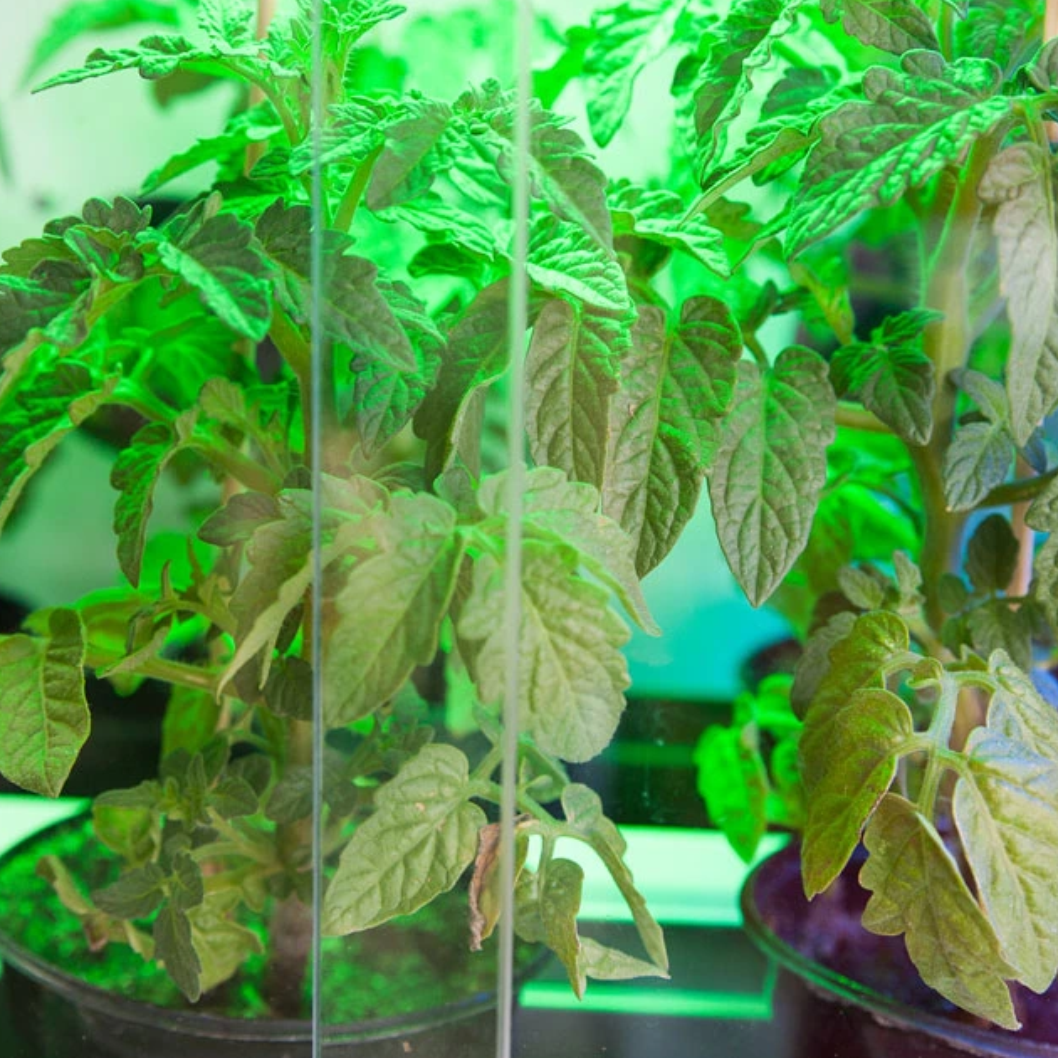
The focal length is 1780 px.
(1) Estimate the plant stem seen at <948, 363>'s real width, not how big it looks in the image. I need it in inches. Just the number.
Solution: 0.3
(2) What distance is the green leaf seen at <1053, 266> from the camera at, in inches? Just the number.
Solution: 15.4
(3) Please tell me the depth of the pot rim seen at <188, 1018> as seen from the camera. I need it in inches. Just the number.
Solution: 16.9
